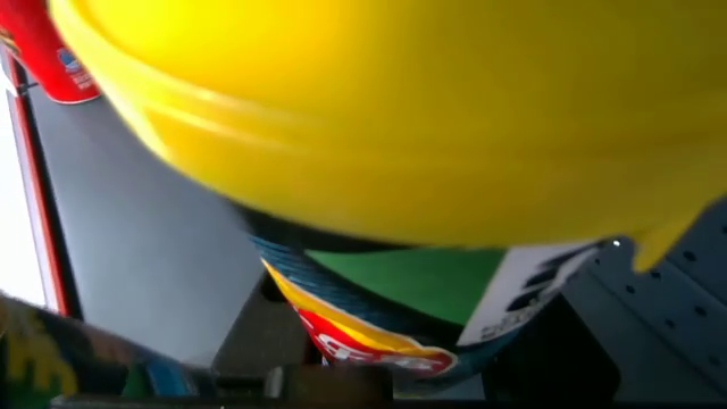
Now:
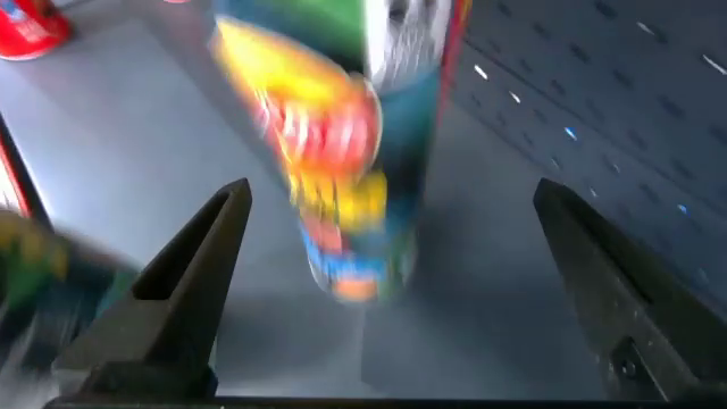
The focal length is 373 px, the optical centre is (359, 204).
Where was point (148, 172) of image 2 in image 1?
[174, 235]
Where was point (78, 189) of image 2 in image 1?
[104, 246]
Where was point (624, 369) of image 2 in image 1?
on the gripper
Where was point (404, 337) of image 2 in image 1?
out of view
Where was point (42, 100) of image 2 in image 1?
[85, 150]
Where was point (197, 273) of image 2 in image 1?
on the gripper
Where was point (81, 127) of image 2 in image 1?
[116, 181]
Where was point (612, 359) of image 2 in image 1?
on the gripper
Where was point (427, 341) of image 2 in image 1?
out of view
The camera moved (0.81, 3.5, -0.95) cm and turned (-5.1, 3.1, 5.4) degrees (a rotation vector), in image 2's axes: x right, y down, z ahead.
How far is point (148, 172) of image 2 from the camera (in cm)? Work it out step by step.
Same point in image 1: (174, 235)
Lens distortion: small
With the camera's turn undone = (174, 235) rotated by (5.1, -3.1, -5.4) degrees = (152, 221)
Shift in y = 221 − 172 = 49 px
Pixels from centre = 221 − 204 = 17 px
Depth = (focal length × move down − pixels from centre × move ahead) / shift = (373 × 3.5 − 17 × (-0.95)) / 49 = (1305.5 − (-16.15)) / 49 = 1321.65 / 49 = 27.0 cm
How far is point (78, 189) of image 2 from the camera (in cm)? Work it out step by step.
Same point in image 1: (104, 246)
Lens distortion: small
With the camera's turn undone = (104, 246) rotated by (5.1, -3.1, -5.4) degrees = (80, 239)
Shift in y = 239 − 189 = 50 px
Pixels from centre = 239 − 204 = 35 px
Depth = (focal length × move down − pixels from centre × move ahead) / shift = (373 × 3.5 − 35 × (-0.95)) / 50 = (1305.5 − (-33.25)) / 50 = 1338.75 / 50 = 26.8 cm
